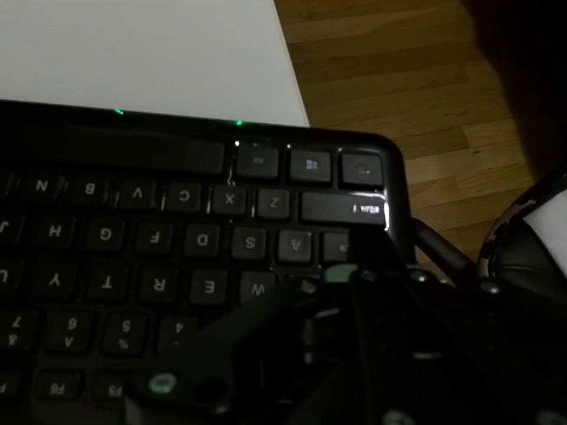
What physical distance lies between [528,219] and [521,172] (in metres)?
0.633

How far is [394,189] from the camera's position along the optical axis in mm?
199

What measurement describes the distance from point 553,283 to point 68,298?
52.2 centimetres

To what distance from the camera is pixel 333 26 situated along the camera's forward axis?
1166mm

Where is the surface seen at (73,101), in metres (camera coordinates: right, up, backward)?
(-0.103, 0.054, -0.213)

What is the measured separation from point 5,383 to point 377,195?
0.528ft

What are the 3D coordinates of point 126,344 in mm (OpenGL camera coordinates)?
(-58, -49, -160)

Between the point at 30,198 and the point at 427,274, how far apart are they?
15.5 cm

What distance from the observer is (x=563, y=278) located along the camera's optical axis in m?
0.502

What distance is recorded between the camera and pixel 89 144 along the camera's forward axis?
0.617 ft

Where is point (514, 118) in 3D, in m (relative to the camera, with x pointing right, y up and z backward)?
(0.604, 0.246, -1.133)

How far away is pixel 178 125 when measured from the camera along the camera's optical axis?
0.200 m

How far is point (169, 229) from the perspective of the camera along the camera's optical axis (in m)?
0.177

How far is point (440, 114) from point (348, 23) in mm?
350

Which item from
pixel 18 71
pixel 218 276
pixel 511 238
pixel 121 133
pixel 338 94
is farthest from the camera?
pixel 338 94

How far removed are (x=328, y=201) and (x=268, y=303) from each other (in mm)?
86

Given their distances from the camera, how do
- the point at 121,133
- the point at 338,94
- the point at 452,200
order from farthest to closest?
the point at 338,94 → the point at 452,200 → the point at 121,133

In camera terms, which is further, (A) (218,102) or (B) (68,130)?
(A) (218,102)

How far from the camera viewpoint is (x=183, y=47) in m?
0.229

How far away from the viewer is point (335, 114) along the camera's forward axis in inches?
42.87

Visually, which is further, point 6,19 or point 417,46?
point 417,46

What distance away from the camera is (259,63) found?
23.1 cm

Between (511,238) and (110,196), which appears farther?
(511,238)
